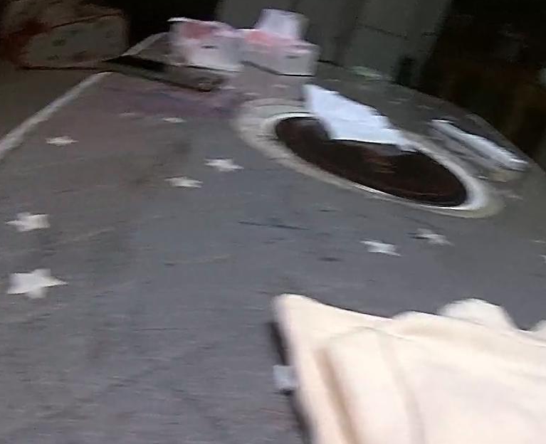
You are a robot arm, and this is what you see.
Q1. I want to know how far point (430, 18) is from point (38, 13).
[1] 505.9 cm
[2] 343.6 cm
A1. [2] 343.6 cm

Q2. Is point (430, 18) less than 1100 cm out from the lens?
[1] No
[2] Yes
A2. [2] Yes

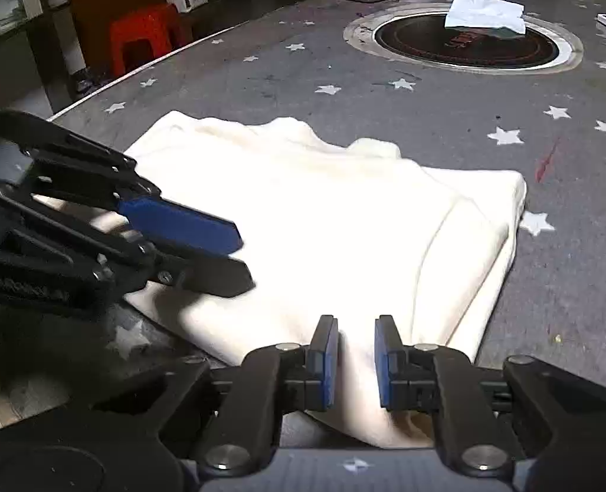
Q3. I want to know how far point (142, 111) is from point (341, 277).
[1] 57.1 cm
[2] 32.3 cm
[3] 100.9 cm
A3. [2] 32.3 cm

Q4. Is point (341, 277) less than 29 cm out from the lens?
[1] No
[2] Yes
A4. [2] Yes

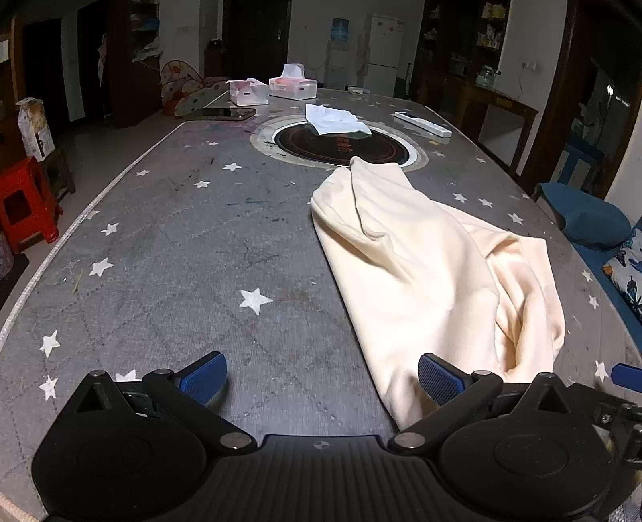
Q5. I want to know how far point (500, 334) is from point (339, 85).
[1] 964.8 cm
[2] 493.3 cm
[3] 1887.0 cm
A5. [2] 493.3 cm

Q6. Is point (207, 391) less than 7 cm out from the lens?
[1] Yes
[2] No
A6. [2] No

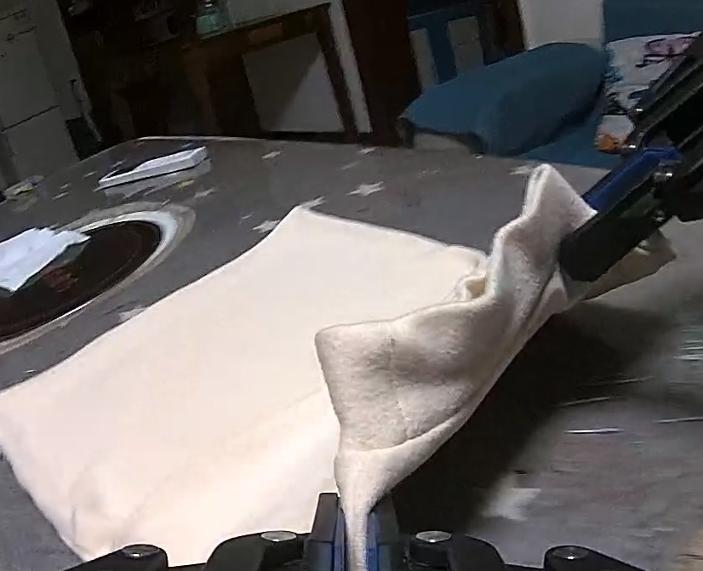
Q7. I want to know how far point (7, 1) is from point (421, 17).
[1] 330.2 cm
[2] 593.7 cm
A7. [1] 330.2 cm

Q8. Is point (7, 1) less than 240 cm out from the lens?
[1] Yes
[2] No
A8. [2] No

